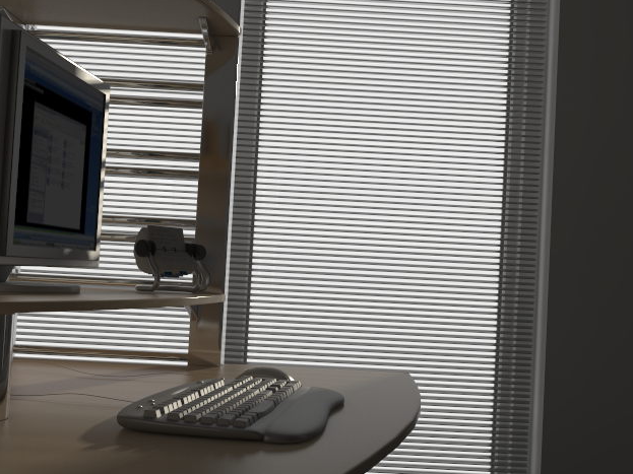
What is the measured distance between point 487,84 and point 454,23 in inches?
9.1

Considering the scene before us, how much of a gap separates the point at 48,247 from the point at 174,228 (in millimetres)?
406

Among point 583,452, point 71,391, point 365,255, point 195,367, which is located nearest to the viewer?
point 71,391

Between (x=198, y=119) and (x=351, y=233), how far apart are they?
63 centimetres

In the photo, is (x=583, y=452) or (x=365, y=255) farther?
(x=365, y=255)

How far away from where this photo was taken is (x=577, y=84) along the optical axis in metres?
2.85

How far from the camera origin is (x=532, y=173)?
290 cm

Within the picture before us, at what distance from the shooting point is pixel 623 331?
2.82 metres

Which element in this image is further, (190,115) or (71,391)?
(190,115)

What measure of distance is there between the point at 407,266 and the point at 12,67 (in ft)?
5.65

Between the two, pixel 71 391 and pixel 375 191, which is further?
pixel 375 191

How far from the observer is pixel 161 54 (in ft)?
9.60

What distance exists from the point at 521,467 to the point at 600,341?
1.63ft

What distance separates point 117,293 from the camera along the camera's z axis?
64.7 inches

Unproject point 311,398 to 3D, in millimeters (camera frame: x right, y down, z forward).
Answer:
(-8, 254, 1416)

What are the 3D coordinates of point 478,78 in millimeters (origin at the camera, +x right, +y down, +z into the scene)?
(525, -515, 2913)

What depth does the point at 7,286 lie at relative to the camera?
1.47m

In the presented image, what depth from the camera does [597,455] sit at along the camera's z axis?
2804 millimetres

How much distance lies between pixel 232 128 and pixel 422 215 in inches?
42.2

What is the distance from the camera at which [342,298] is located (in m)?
2.89

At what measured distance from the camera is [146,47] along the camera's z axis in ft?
9.62

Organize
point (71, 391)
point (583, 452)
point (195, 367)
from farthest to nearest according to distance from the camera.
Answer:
point (583, 452), point (195, 367), point (71, 391)

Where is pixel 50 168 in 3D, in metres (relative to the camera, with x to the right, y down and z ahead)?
(-0.45, -0.12, 1.53)
